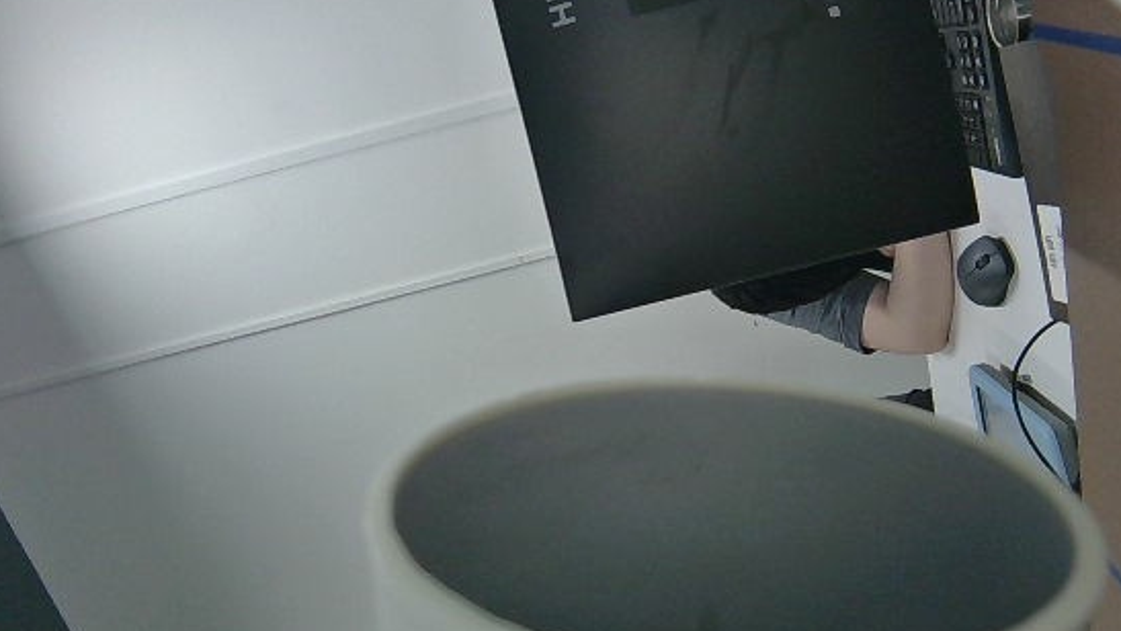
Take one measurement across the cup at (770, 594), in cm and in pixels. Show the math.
True span ≈ 8.8 cm
Edge pixels: (378, 594), (1099, 594)
Span in the image = 1099 − 378 = 721 px
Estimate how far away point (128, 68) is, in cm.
243.4
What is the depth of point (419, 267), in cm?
263.4
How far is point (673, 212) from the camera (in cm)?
70.0
